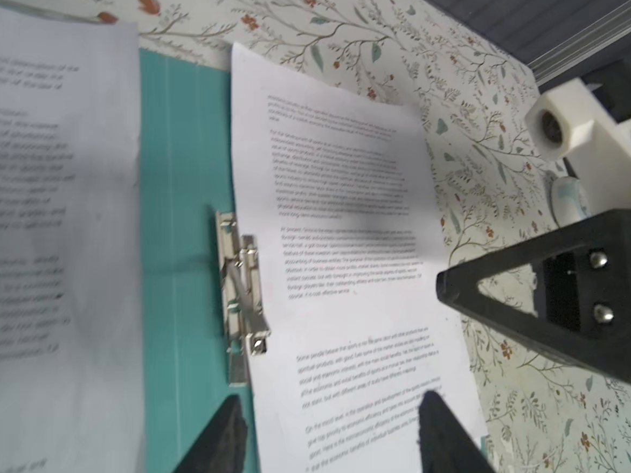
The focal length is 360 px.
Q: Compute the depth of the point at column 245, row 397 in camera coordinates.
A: Maybe 22.0 cm.
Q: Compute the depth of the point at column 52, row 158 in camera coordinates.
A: Maybe 19.3 cm.
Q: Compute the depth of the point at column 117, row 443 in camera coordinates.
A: Maybe 18.2 cm.
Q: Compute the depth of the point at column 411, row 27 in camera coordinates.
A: Maybe 45.8 cm.
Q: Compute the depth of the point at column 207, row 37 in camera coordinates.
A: Maybe 26.9 cm.
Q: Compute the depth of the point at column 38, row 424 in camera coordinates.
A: Maybe 16.8 cm.
